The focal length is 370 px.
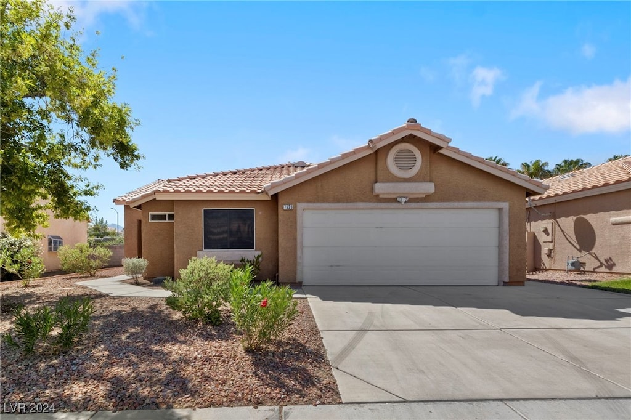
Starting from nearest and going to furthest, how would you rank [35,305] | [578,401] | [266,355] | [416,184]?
[578,401] → [266,355] → [35,305] → [416,184]

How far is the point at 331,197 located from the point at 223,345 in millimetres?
6593

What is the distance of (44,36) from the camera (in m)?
6.97

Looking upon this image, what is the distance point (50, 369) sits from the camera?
4426 mm

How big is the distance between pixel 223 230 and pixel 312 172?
3.37 metres

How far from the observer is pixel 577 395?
4102mm

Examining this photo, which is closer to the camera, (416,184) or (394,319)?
(394,319)

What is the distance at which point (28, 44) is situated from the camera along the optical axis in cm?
631

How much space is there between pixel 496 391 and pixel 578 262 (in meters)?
13.5

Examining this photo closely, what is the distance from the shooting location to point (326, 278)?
11.2 meters

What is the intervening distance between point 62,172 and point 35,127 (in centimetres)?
119

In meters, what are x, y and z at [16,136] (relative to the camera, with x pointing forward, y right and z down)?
(7.11, -5.75, -1.42)

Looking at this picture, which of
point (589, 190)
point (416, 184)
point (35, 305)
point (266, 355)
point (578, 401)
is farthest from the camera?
point (589, 190)

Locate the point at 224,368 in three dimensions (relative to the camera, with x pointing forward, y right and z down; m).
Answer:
(4.51, -1.11, 1.94)

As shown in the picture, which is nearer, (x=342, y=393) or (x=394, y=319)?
(x=342, y=393)

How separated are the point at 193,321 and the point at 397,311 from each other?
4073 mm

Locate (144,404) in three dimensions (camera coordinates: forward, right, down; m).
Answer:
(3.78, -1.75, 2.00)

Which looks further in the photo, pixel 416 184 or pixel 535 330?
pixel 416 184

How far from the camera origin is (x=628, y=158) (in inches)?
649

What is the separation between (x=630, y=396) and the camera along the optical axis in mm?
4109

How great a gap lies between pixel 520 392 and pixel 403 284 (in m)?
7.12

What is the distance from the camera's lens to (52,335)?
5312 mm

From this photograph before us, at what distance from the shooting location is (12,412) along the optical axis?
144 inches
